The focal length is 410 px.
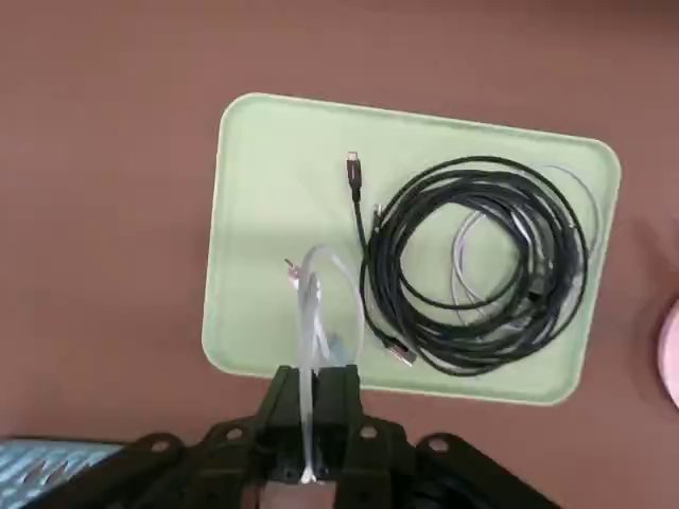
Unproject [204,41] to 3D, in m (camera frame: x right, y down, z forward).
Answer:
(-0.126, -0.197, 0.370)

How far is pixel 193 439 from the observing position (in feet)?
1.364

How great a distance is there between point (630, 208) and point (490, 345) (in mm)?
193

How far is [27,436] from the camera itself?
41.1 cm

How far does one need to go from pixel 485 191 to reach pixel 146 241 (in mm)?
321

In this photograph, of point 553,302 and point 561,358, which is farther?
point 561,358

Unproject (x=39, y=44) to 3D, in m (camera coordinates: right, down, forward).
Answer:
(-0.272, -0.193, 0.366)

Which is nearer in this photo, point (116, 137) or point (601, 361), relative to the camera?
point (116, 137)

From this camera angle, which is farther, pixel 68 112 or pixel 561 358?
pixel 561 358

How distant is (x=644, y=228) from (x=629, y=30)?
187 mm

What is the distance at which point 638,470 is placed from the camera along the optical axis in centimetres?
43.6

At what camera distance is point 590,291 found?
0.403 meters

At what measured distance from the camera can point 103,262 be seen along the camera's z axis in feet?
1.283

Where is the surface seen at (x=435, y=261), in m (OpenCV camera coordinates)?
(0.090, 0.002, 0.400)

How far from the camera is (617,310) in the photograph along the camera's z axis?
1.353ft

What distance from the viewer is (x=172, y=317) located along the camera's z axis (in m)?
0.400

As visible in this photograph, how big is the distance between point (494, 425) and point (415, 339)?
13.3 centimetres

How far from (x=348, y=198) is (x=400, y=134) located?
0.254 feet

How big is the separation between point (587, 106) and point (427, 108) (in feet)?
0.505

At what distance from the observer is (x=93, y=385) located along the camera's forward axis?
0.406 metres

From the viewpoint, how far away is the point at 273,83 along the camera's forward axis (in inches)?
14.80
